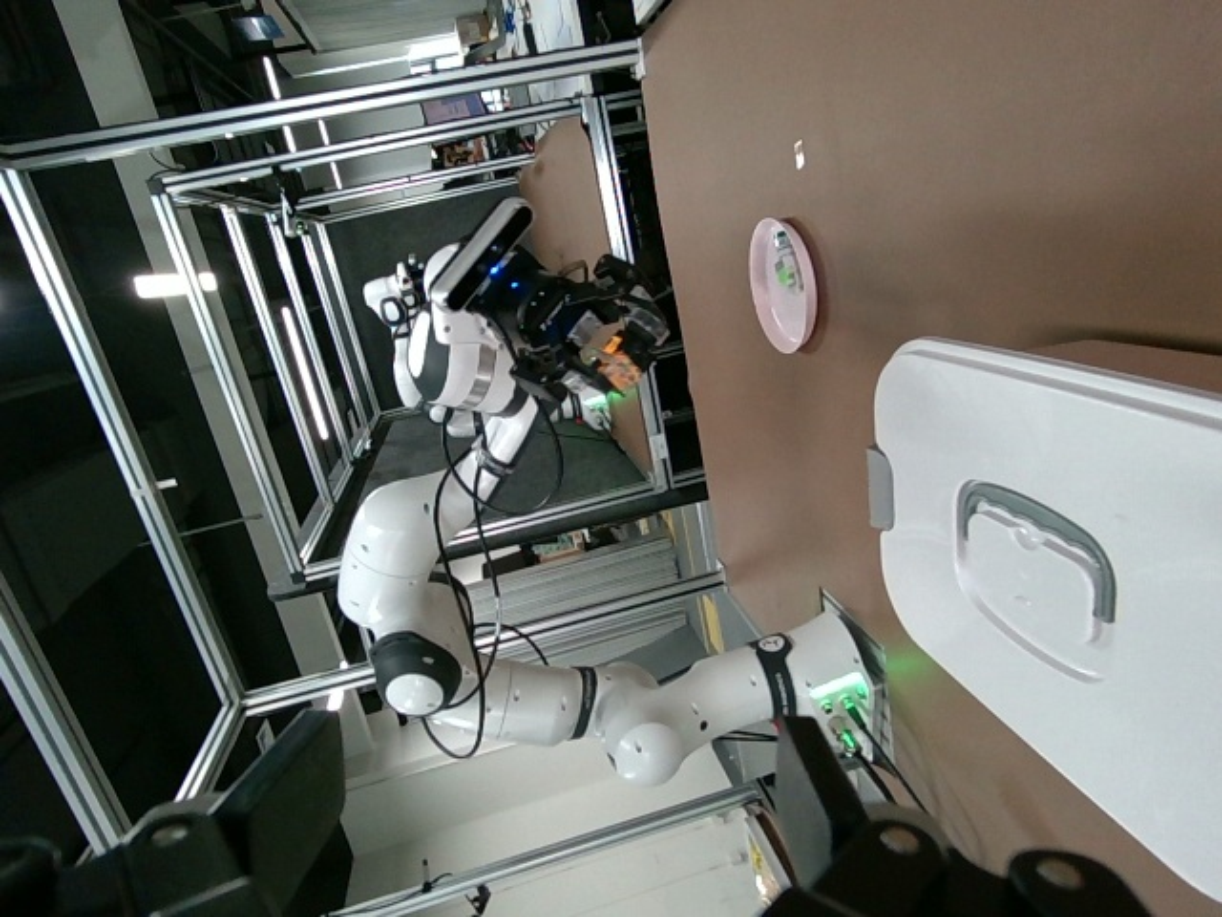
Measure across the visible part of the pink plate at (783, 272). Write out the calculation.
True span ≈ 18.3 cm
Edge pixels: (783, 222), (783, 352)
Span in pixels = 352 − 222 = 130 px
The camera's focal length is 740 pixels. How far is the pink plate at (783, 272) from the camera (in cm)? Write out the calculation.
Depth = focal length × true span / span in pixels = 740 × 18.3 / 130 = 104.2 cm
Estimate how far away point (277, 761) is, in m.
0.126
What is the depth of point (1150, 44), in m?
0.435
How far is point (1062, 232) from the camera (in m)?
0.530
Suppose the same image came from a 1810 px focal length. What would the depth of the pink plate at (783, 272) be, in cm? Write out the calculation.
Depth = focal length × true span / span in pixels = 1810 × 18.3 / 130 = 254.8 cm
